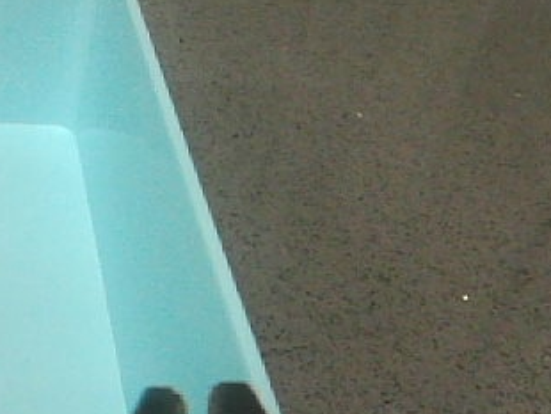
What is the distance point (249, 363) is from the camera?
0.672 ft

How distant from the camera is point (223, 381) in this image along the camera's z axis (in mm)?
217

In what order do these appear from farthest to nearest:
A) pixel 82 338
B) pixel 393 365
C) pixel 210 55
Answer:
pixel 210 55
pixel 393 365
pixel 82 338

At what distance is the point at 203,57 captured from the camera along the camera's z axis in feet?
1.836

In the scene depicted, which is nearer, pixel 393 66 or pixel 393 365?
pixel 393 365

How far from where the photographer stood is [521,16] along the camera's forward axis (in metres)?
0.719

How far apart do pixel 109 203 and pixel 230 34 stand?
266mm

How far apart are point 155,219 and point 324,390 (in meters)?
0.114

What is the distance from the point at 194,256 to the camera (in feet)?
0.800

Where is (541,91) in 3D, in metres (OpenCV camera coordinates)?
(0.178, -0.077, 0.618)

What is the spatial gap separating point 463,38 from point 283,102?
0.629 feet

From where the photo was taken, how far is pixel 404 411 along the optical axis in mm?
353

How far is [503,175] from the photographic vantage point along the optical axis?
1.704 feet

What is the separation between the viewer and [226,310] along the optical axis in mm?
218

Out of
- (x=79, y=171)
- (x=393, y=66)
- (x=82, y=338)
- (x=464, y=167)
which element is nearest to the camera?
(x=82, y=338)

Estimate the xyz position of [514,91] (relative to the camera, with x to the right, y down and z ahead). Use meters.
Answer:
(0.159, -0.077, 0.610)

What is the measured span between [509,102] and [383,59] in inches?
3.41

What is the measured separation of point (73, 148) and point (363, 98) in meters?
0.205

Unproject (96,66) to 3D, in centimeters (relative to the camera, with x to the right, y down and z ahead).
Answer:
(-8.0, -6.3, 38.8)

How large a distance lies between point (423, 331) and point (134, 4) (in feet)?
0.616

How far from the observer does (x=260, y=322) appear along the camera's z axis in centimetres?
37.5

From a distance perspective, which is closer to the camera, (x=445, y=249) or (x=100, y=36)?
(x=100, y=36)

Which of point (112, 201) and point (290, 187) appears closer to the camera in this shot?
point (112, 201)
